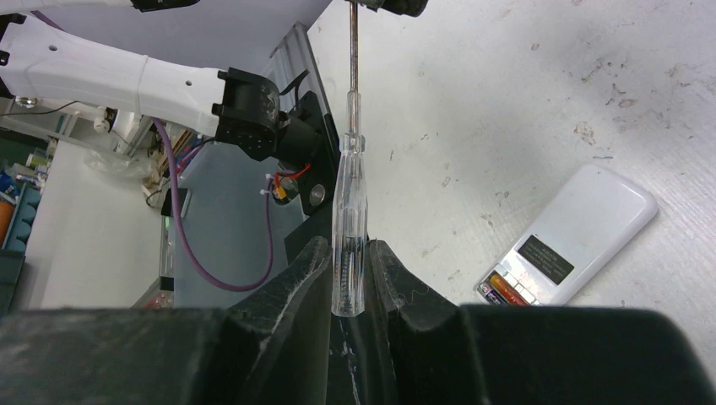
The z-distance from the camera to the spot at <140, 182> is 269.3 cm.
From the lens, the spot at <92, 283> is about 213.2 cm away.
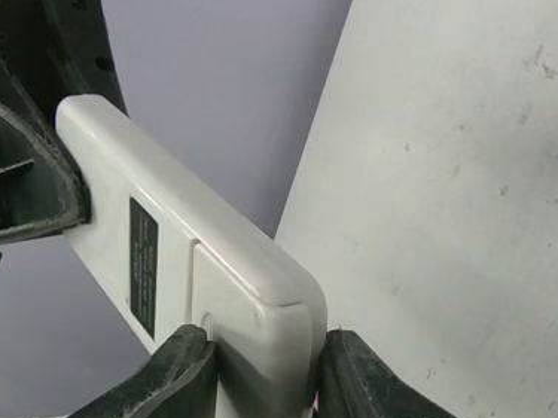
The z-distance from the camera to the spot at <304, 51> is 77.0 cm.
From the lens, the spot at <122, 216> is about 17.9 cm away.
